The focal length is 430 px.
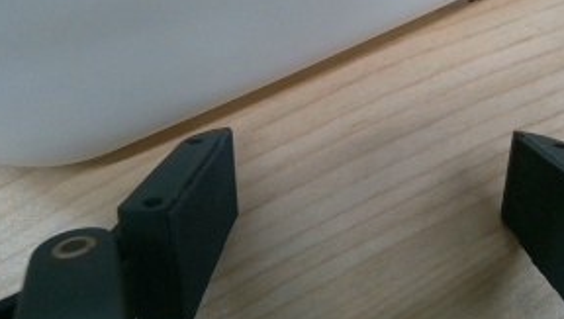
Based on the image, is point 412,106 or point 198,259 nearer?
point 198,259

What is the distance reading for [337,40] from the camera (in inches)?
4.36

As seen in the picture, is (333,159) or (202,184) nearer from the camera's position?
(202,184)

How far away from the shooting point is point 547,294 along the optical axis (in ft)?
0.301

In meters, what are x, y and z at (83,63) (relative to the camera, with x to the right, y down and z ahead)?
(-0.040, -0.020, 0.090)

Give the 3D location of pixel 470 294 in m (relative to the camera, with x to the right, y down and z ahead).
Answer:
(0.043, 0.031, 0.094)

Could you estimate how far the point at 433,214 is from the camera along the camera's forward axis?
0.103 m

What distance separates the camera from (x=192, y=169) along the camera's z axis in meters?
0.075

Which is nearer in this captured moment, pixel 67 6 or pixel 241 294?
pixel 67 6

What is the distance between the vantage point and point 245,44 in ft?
0.327

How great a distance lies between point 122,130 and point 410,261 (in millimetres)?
76

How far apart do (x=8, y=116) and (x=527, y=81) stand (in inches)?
5.19

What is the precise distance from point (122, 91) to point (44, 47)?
0.018m

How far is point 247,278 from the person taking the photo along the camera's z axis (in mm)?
101

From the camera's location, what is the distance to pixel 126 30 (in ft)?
0.284

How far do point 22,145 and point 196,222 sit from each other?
5.5 centimetres

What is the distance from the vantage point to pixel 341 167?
111mm
